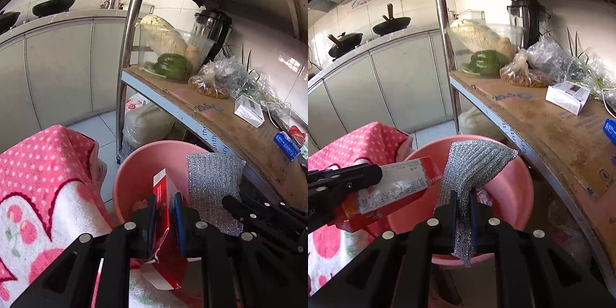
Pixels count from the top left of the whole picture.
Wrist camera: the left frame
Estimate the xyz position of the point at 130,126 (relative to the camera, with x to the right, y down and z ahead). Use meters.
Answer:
(-0.083, -0.098, 0.516)

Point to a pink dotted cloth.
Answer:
[35,189]

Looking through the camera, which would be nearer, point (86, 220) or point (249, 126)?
point (86, 220)

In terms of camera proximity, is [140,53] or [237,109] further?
[140,53]

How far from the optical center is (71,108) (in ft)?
2.813

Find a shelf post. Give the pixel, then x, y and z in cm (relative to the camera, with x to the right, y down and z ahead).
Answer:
(125,49), at (-9.8, -34.2, 39.2)

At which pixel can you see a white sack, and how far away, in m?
[143,122], 0.496 m

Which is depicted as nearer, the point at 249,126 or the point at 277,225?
the point at 277,225

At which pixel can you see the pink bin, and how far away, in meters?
(143, 160), 0.291 meters

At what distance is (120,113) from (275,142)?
0.538 metres

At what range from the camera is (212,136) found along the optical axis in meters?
0.281

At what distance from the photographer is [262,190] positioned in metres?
0.217

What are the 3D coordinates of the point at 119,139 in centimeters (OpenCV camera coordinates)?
(-15.9, -6.5, 66.3)

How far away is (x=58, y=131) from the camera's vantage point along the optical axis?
0.217 metres

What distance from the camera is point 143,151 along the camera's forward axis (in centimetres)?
27.9

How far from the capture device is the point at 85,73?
0.749 m

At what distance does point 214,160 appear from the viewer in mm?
192

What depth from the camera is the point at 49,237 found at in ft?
0.393

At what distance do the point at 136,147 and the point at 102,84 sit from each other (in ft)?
2.043

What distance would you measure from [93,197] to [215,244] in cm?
17.9

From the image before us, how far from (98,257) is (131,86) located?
1.518ft
